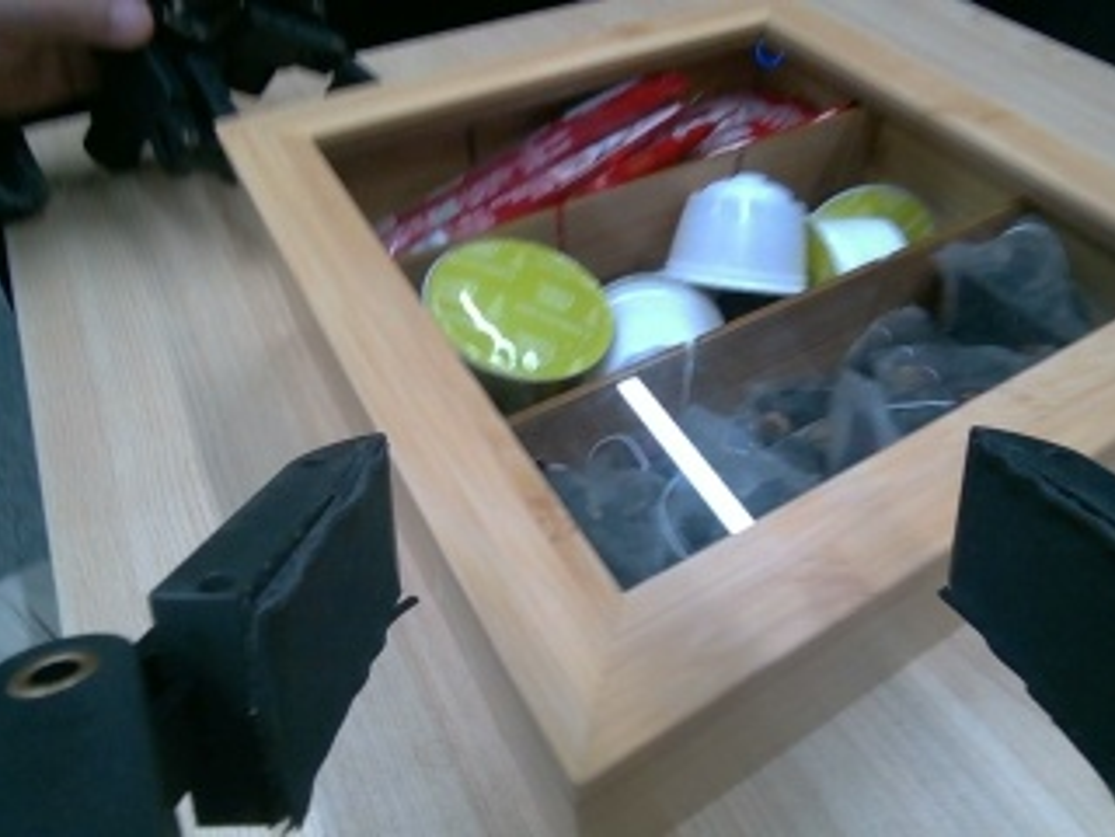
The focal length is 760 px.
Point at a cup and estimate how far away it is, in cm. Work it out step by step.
Location: (740, 252)
Endpoints: (682, 223), (803, 239)
Size in the image = sqrt((803 - 682)^2 + (239 - 223)^2) = 122 px
True size: about 3.8 cm
Depth = focal length * true size / size in the image = 760 * 3.8 / 122 = 23.7 cm
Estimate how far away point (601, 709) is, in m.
0.130
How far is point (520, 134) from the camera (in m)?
0.284
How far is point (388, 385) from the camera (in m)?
0.178
